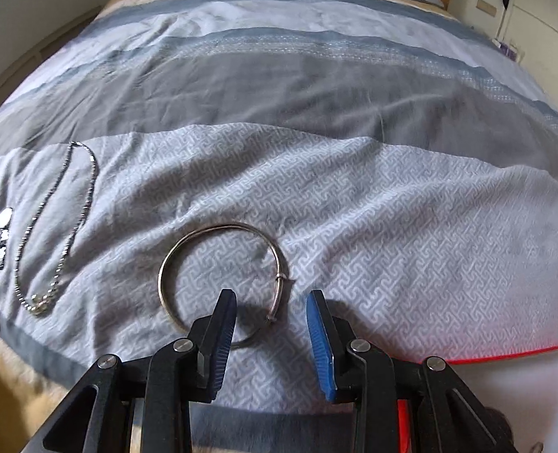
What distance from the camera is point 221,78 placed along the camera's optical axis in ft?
0.721

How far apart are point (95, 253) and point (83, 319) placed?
4.2 cm

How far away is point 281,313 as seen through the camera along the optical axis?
120 mm

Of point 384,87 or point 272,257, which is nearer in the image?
point 272,257

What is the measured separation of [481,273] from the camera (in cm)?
12.3

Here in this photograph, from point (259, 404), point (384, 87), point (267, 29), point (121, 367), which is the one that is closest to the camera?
point (121, 367)

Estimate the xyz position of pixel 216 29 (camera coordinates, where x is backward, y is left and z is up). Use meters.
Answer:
(-0.321, 0.100, 0.326)

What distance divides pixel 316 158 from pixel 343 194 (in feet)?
0.105

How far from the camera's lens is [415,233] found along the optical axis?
13.8 centimetres

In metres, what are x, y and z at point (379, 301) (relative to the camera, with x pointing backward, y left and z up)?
(-0.120, -0.051, -0.038)

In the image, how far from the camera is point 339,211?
0.147 m

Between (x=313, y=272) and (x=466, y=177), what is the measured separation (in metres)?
0.139

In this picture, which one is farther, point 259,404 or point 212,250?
point 212,250

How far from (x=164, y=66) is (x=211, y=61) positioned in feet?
0.203

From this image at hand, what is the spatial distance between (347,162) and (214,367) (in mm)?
145

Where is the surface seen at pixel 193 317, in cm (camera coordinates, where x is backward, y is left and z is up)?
(-11.7, 4.3, -4.5)

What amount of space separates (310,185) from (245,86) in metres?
0.126

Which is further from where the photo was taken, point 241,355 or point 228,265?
point 228,265

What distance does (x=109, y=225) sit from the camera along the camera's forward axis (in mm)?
138

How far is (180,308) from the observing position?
119 mm

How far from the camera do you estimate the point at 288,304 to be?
12.2 cm

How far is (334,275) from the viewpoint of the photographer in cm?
12.8

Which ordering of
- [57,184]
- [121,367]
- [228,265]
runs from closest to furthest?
1. [121,367]
2. [228,265]
3. [57,184]
